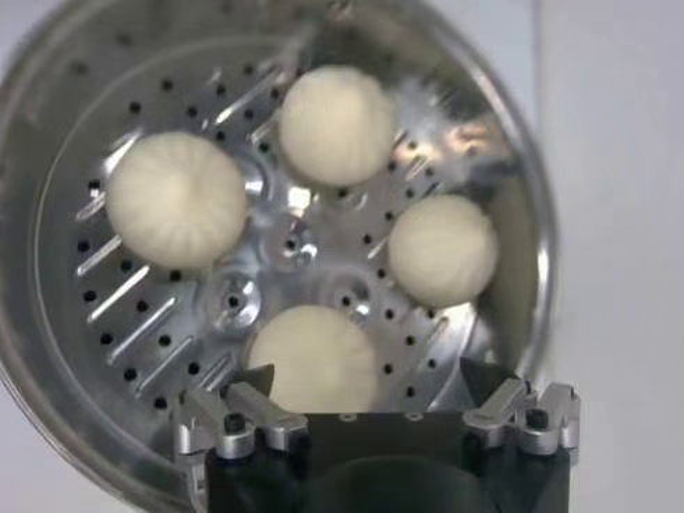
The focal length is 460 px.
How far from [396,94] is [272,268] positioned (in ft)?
0.482

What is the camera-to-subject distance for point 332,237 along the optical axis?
29.2 cm

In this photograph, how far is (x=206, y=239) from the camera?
0.226 meters

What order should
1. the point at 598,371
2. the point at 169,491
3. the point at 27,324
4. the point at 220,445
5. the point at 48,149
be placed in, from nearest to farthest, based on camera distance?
the point at 220,445 < the point at 169,491 < the point at 27,324 < the point at 48,149 < the point at 598,371

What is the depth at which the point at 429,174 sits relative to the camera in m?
0.321

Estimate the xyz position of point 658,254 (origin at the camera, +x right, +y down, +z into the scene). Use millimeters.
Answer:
(297, -2, 424)

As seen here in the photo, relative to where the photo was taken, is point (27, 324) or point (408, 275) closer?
point (27, 324)

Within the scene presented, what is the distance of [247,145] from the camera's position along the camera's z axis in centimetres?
29.6

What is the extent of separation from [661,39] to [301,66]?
15.04 inches

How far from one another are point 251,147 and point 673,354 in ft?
1.284

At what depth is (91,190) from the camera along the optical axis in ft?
0.858

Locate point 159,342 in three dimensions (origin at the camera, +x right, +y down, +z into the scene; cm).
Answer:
(-10.3, 4.8, 25.9)

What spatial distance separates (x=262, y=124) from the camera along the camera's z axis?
302 mm

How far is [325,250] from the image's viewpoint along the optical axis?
290 mm

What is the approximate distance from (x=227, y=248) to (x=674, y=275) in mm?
400

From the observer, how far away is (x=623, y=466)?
1.216 feet

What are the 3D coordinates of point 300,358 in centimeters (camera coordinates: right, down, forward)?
(-2.3, 5.5, 24.7)

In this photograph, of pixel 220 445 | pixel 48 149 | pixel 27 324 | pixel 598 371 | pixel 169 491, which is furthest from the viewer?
pixel 598 371

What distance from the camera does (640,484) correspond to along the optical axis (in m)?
0.366

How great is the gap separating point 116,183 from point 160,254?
39mm

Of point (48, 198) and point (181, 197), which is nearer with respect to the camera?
point (181, 197)

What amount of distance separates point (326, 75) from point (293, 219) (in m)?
0.088

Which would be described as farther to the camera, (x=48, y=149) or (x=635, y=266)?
(x=635, y=266)
